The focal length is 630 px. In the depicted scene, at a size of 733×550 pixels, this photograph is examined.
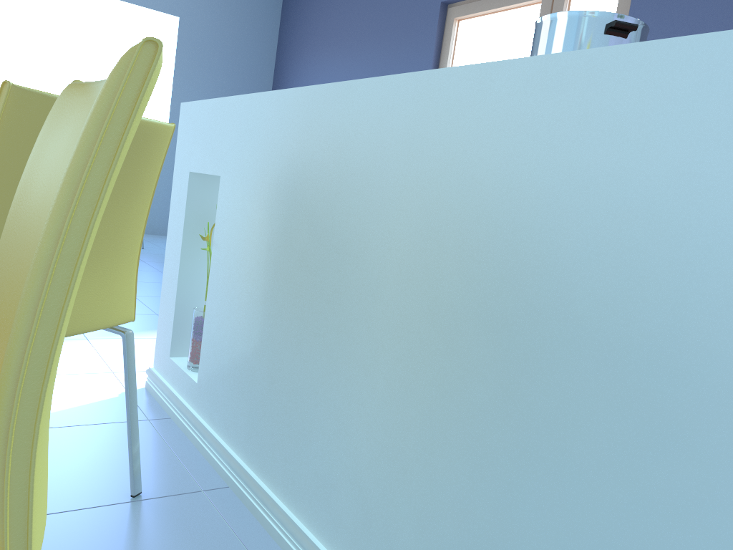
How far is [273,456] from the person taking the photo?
1171 millimetres

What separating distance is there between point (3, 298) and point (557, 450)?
571 mm

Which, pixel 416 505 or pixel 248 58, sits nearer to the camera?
pixel 416 505

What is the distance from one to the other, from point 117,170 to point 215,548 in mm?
845

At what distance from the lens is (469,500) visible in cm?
75

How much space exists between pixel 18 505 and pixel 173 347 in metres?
1.31

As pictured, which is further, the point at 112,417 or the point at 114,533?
the point at 112,417

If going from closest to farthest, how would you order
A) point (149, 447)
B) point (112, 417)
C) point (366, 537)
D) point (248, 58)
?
1. point (366, 537)
2. point (149, 447)
3. point (112, 417)
4. point (248, 58)

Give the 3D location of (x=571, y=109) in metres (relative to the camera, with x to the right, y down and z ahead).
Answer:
(0.21, -0.17, 0.66)

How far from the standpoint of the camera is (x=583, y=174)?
0.64 meters

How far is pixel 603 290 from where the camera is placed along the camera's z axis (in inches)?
24.4

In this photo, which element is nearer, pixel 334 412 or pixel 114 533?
pixel 334 412

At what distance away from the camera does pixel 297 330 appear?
1.12 meters

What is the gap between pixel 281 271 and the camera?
118cm

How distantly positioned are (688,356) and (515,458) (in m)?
0.23

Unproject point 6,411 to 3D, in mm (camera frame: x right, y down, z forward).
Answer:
(-226, 85, 397)

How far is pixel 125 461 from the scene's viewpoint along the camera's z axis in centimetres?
134

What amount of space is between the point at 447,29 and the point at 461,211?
3.81 metres

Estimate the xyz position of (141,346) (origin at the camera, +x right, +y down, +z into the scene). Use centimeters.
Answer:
(-78, 25, 221)

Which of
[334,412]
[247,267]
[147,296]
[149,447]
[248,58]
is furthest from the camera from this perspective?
[248,58]

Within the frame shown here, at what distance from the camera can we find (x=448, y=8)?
4277 millimetres

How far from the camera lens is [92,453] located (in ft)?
4.45

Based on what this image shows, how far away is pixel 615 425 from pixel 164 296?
1387 mm
